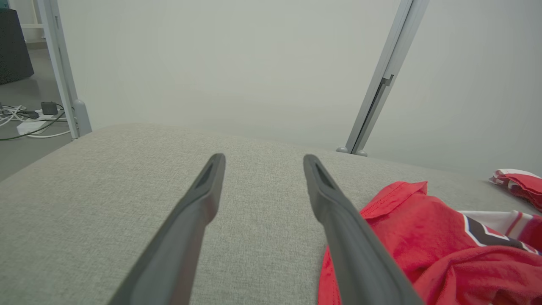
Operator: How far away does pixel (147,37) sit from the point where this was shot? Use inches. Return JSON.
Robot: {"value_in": 23.5}
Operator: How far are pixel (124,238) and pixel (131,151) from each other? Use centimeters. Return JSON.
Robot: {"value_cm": 16.5}
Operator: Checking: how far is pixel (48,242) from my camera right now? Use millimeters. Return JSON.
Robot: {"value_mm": 171}
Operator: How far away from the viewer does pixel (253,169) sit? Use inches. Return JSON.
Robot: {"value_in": 12.3}
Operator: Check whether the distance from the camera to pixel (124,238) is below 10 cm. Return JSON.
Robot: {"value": false}
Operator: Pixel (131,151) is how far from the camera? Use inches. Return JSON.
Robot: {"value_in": 12.2}
